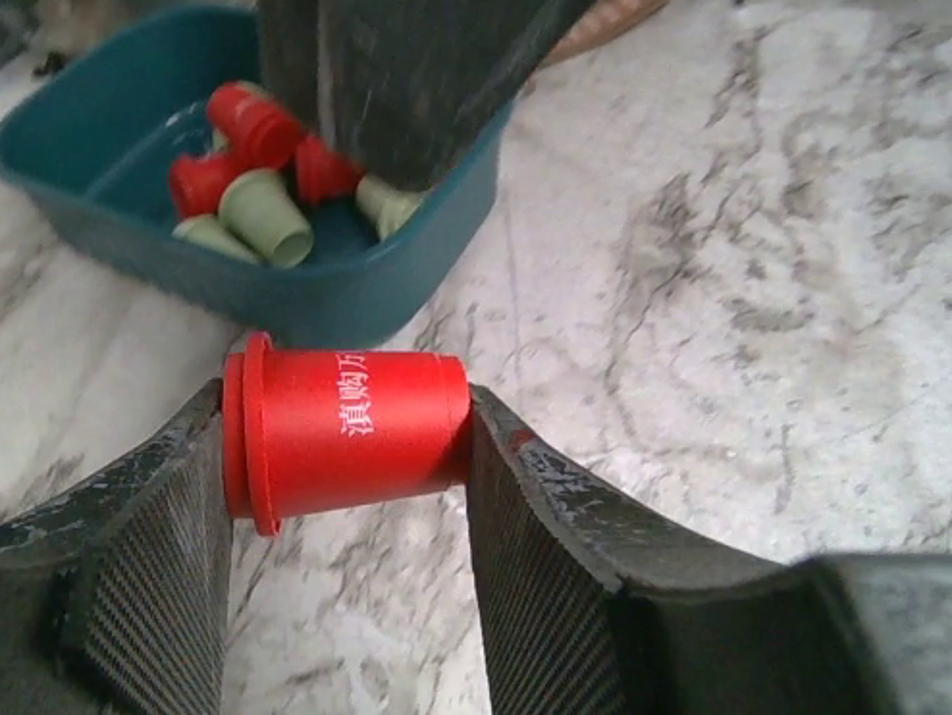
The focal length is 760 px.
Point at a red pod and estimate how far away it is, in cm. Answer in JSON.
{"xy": [261, 132], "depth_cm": 37.0}
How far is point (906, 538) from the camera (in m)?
0.24
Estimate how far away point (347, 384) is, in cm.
13.1
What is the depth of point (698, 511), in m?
0.26
